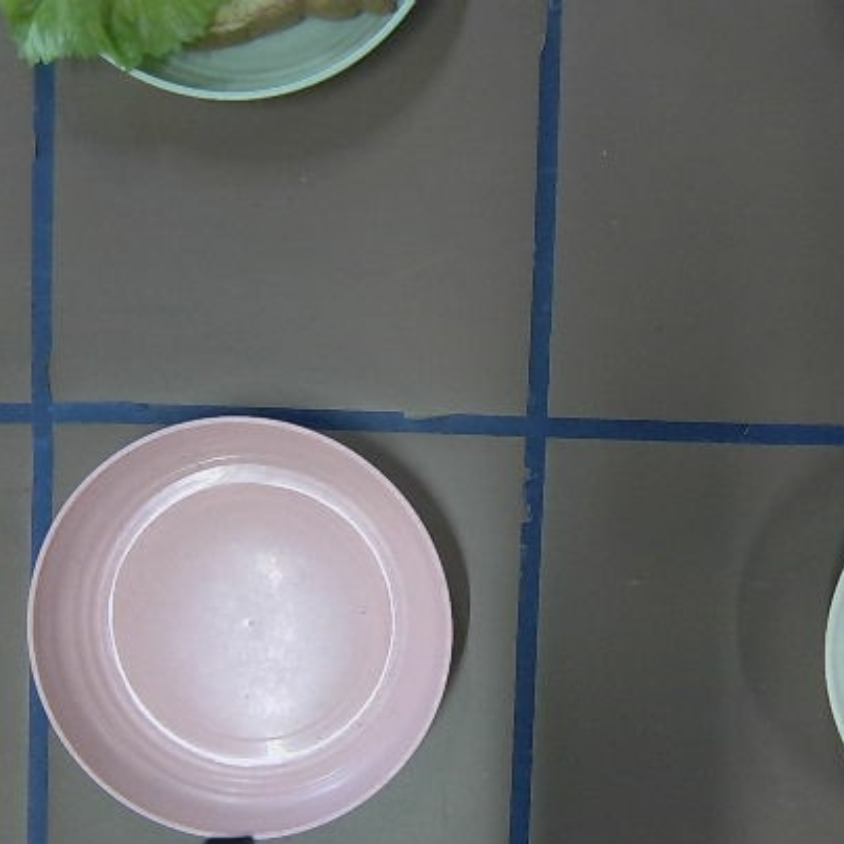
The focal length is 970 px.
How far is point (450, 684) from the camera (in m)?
0.486
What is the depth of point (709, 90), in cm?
46.4
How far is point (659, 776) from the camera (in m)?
0.485
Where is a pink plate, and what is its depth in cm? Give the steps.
Location: (241, 611)
Endpoints: (30, 627), (450, 627)
Size in the image = 450 - 30 = 420 px
Actual size ≈ 20.1 cm
Depth = focal length * actual size / size in the image = 970 * 20.1 / 420 = 46.4 cm
